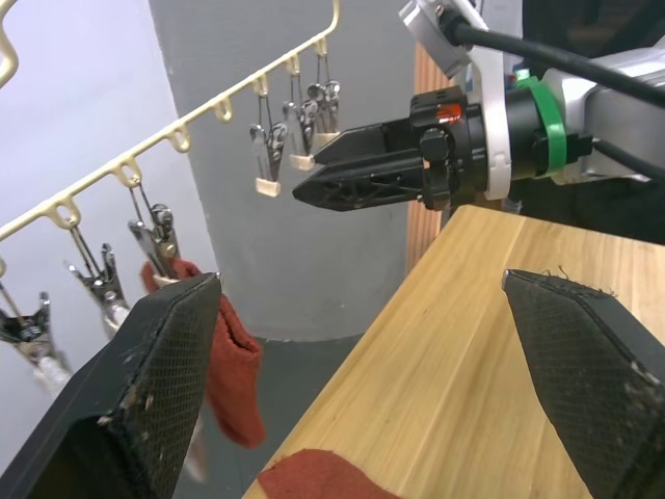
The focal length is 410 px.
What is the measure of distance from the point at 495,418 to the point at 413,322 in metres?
0.14

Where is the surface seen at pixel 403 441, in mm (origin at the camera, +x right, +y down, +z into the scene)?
(64, 171, 353)

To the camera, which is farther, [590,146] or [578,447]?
[590,146]

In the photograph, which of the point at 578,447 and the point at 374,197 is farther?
the point at 374,197

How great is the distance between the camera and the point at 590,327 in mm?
71

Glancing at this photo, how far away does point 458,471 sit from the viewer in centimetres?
32.9

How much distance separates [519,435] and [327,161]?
11.35 inches

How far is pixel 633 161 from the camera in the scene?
0.19 metres

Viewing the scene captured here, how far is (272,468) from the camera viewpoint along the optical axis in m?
0.34

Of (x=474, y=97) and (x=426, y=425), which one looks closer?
(x=474, y=97)

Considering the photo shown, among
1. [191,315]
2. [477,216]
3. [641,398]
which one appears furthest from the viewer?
[477,216]

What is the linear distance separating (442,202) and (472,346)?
0.27 metres

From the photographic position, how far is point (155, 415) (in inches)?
2.53

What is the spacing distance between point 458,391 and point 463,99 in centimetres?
28.5

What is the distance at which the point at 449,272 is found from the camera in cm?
53.5

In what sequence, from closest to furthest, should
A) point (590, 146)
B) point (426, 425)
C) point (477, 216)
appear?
point (590, 146) → point (426, 425) → point (477, 216)

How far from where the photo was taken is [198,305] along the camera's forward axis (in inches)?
3.44

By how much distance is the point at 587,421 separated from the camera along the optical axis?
0.07 metres

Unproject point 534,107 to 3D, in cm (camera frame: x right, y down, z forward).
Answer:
(10.1, -6.8, 20.1)

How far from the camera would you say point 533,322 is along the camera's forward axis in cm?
9.2

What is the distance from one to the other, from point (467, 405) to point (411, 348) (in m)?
0.08

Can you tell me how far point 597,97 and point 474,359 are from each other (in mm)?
295

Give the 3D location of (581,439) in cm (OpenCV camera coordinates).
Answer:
(4.6, 3.6, 7.4)
